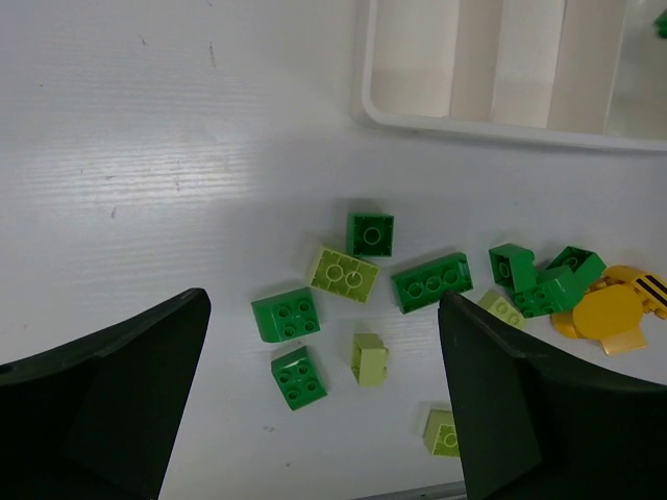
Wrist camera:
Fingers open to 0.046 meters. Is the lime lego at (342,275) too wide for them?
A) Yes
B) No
B)
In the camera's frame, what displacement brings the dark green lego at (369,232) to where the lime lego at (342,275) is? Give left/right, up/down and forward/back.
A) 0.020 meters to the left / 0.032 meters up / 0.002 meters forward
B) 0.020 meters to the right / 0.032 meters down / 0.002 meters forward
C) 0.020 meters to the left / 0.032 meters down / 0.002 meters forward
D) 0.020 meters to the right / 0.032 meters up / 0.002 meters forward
C)
